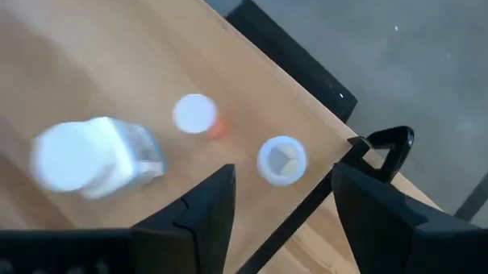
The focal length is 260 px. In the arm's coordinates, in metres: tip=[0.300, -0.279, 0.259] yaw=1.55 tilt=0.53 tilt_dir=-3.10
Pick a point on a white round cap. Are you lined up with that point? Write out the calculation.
White round cap: pixel (70, 160)
Spot straight below the gripper: (281, 174)
Gap right in the image ≈ -0.119 m
Gap up in the image ≈ 0.007 m
Image right, in the arm's axes = (cos(yaw), sin(yaw)) = (cos(1.55), sin(1.55)) = (0.021, 1.000)
Image up, in the arm's axes = (-sin(yaw), cos(yaw)) = (-1.000, 0.021)
Move = gap right × image right + gap up × image up = -0.119 × (0.021, 1.000) + 0.007 × (-1.000, 0.021) = (-0.009, -0.119) m
Goal = tip + move = (0.300, -0.279) + (-0.009, -0.119) = (0.291, -0.398) m
Distance to move = √((-0.009)² + (-0.119)²) = 0.119 m
Lined up (within 0.02 m)? 0.119 ≥ 0.02, so no
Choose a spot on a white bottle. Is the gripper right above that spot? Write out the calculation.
White bottle: pixel (98, 154)
Spot straight below the gripper: (281, 174)
Gap right in the image ≈ -0.104 m
Gap up in the image ≈ 0.011 m
Image right, in the arm's axes = (cos(yaw), sin(yaw)) = (cos(1.55), sin(1.55)) = (0.021, 1.000)
Image up, in the arm's axes = (-sin(yaw), cos(yaw)) = (-1.000, 0.021)
Move = gap right × image right + gap up × image up = -0.104 × (0.021, 1.000) + 0.011 × (-1.000, 0.021) = (-0.013, -0.104) m
Goal = tip + move = (0.300, -0.279) + (-0.013, -0.104) = (0.287, -0.383) m
Distance to move = √((-0.013)² + (-0.104)²) = 0.105 m
Lined up (within 0.02 m)? 0.105 ≥ 0.02, so no
